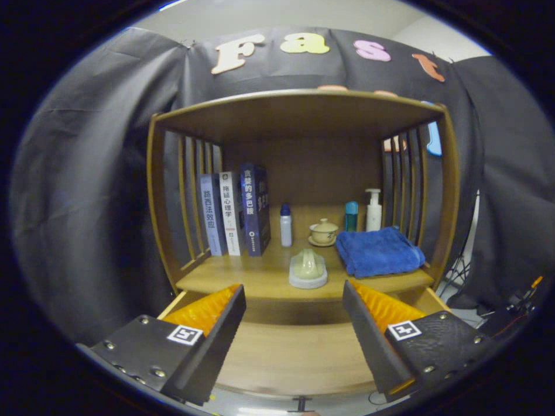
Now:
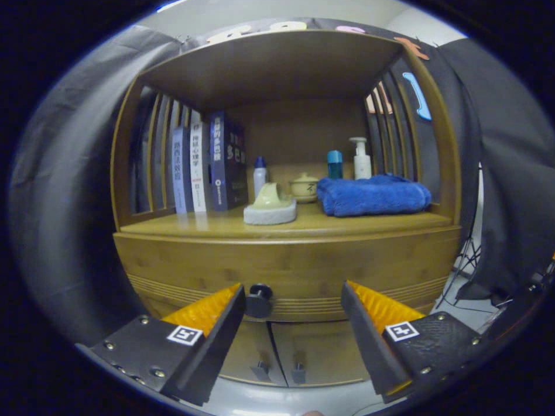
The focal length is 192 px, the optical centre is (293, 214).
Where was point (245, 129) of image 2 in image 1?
[267, 169]
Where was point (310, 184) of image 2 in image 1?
[330, 233]
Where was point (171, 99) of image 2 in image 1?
[193, 139]
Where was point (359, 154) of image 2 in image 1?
[372, 204]
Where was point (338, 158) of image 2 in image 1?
[354, 210]
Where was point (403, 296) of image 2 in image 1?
hidden
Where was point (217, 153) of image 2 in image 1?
[250, 207]
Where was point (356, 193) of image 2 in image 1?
[371, 263]
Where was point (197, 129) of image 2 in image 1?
[226, 179]
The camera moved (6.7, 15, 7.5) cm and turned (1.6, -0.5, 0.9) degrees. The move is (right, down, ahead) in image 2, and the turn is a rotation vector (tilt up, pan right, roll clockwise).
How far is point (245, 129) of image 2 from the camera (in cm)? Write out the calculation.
In image 1: (267, 169)
Lens distortion: too large to triangulate
Depth by eye ≈ 53.3 cm
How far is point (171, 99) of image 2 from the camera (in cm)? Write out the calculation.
In image 1: (193, 139)
Lens distortion: too large to triangulate
Depth by eye ≈ 33.8 cm
